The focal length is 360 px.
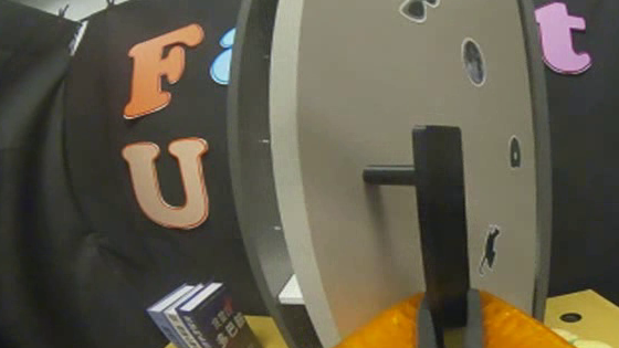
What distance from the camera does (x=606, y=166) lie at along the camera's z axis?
0.744 metres

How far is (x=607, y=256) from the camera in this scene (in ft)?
2.441

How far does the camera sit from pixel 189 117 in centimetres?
90.5

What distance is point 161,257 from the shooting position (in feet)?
3.106

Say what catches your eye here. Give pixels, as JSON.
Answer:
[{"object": "black bar handle", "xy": [441, 213]}, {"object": "grey cabinet door", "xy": [378, 126]}]

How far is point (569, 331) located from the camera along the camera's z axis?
22.07 inches

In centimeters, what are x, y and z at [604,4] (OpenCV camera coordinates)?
(84.2, -63.8, 73.0)

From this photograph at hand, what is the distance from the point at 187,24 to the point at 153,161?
1.393 ft

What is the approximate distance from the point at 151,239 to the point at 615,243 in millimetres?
1322

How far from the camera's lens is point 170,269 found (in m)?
0.945

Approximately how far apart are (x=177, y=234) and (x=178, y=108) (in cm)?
36.6

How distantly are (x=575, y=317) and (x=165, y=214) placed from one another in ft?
3.529

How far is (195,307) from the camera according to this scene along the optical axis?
580mm

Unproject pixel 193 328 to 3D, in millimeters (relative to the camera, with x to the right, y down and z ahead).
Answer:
(-231, 296, 568)

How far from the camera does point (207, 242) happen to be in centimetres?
92.2
